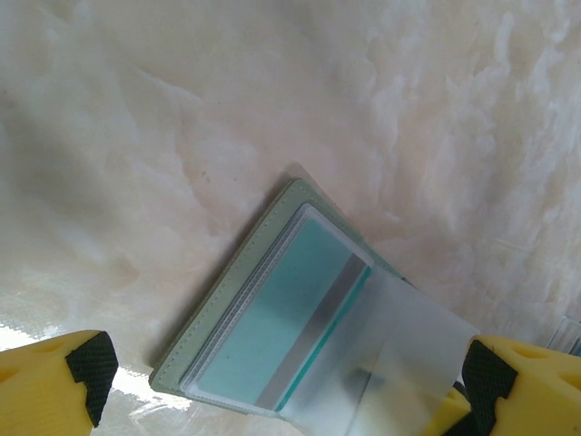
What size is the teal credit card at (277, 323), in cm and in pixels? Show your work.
Actual size ~ 9.1 cm
Endpoints: (227, 400), (339, 231)
Size in the image = sqrt((339 - 227)**2 + (400 - 231)**2) = 203 px
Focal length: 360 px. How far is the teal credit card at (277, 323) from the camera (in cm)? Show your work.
Distance = focal length * actual size / size in the image = 360 * 9.1 / 203 = 16.1 cm
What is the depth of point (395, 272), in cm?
20.9
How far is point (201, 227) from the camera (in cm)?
14.1
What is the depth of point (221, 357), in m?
0.151
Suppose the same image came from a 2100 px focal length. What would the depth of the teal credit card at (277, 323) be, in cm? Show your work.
Distance = focal length * actual size / size in the image = 2100 * 9.1 / 203 = 94.1 cm
